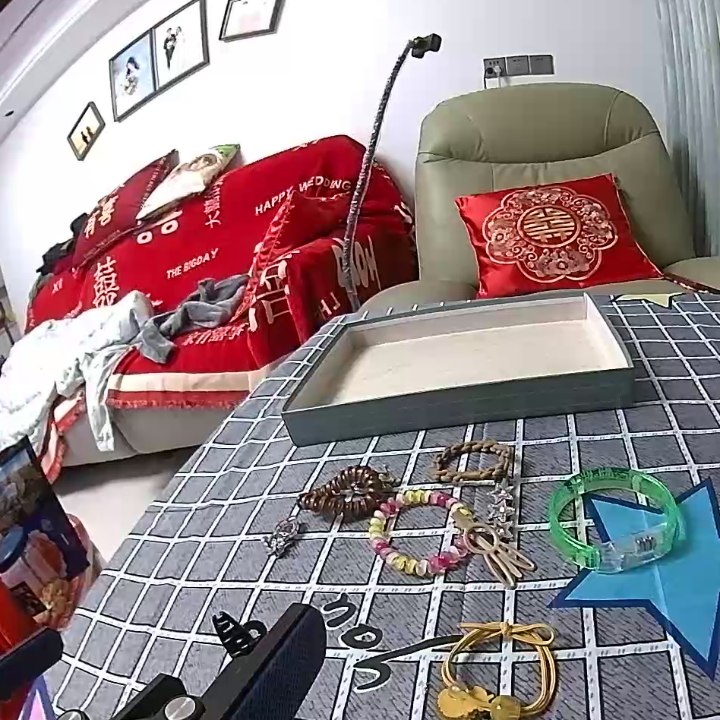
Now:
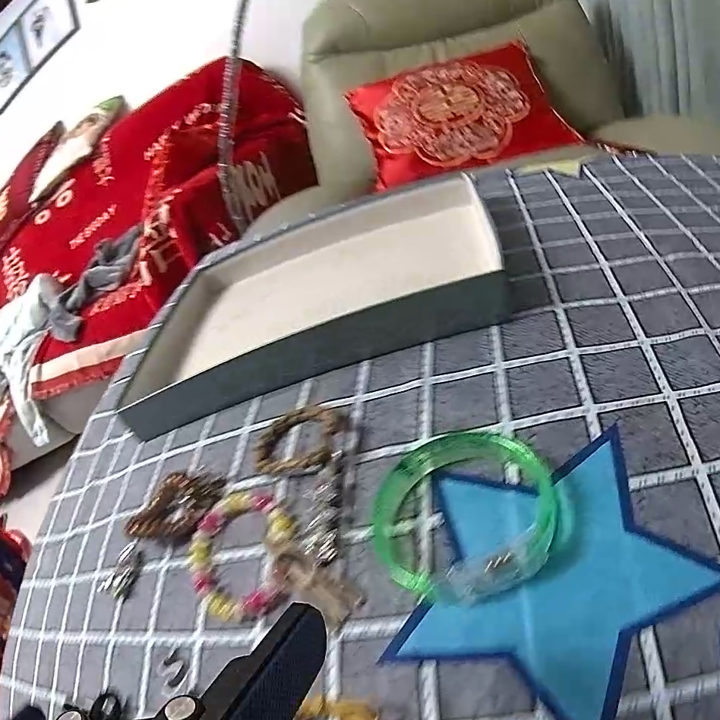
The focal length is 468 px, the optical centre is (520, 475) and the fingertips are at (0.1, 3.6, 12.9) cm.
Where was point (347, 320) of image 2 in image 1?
[506, 385]
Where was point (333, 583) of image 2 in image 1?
[511, 555]
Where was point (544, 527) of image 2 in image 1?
[671, 526]
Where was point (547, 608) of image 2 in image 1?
[670, 578]
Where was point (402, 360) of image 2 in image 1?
[550, 423]
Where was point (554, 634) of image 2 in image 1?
[675, 594]
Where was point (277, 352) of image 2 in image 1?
[443, 398]
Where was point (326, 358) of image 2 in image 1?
[486, 411]
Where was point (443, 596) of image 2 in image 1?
[598, 566]
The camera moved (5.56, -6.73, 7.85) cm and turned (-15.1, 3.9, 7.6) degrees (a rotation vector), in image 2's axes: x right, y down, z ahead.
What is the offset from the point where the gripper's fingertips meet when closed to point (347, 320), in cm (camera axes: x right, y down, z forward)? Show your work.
Match in image 1: (506, 385)
Lens distortion: too large to triangulate
Depth by eye ≈ 23.7 cm
Right of the camera ≈ -9.6 cm
Down from the camera ≈ -8.6 cm
From the fingertips = (right, down, depth) − fingertips = (-9.6, -8.6, 23.7) − (0.1, 3.6, 12.9) = (-9.7, -12.2, 10.8) cm
Would the fingertips close on that exact spot? no
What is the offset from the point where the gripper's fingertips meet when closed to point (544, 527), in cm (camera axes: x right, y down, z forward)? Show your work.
Match in image 1: (671, 526)
Lens distortion: small
Corrected for the turn = (671, 526) rotated by (15.1, -3.9, -7.6) degrees = (635, 384)
Disparity in y = 384 − 527 = -143 px
Pixels from centre = 384 − 475 = -91 px
Depth = (focal length × move down − pixels from centre × move ahead) / disparity = (468 × (-6.73) − (-91) × 7.85) / (-143) = (-3149.64 − (-714.35)) / (-143) = -2435.29 / (-143) = 17.0 cm
Right of the camera = (x − centre x) × depth / focal length = (544 − 520) × 17.0 / 468 = 0.9 cm
Down from the camera = (y − centre y) × depth / focal length = (527 − 475) × 17.0 / 468 = 1.9 cm
From the fingertips = (right, down, depth) − fingertips = (0.9, 1.9, 17.0) − (0.1, 3.6, 12.9) = (0.8, -1.7, 4.1) cm
Would the fingertips close on that exact spot? no
